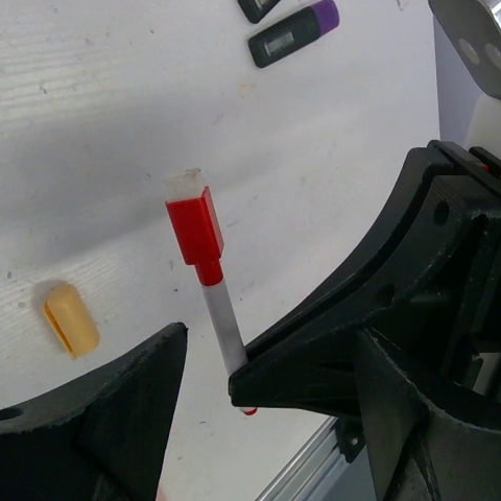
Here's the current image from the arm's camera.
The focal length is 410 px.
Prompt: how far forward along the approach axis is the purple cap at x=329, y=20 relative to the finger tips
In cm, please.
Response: Roughly 31.2 centimetres.

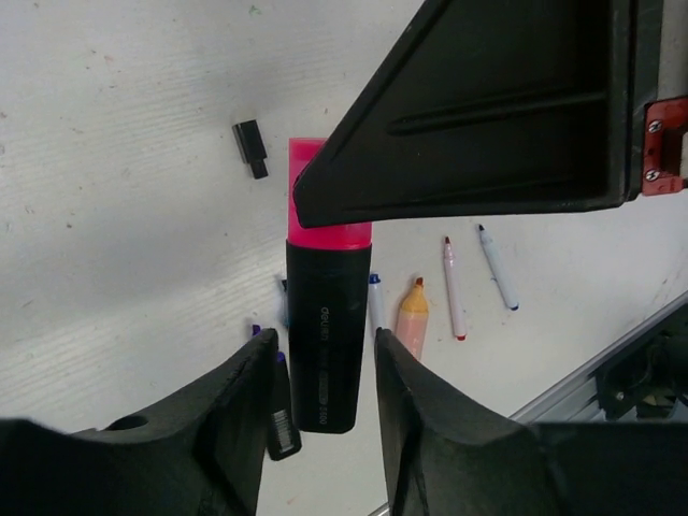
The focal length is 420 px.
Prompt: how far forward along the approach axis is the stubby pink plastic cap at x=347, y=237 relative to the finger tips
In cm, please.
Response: Roughly 0.9 centimetres.

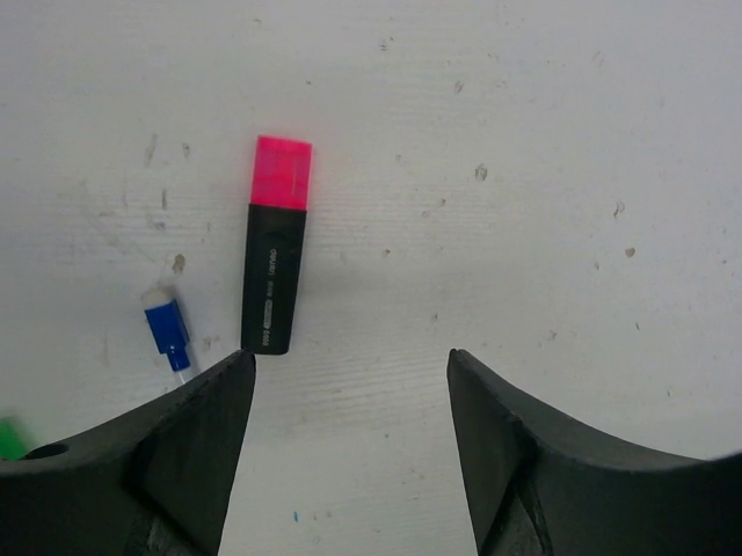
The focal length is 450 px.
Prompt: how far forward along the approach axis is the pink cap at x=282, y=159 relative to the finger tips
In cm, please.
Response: Roughly 10.2 centimetres.

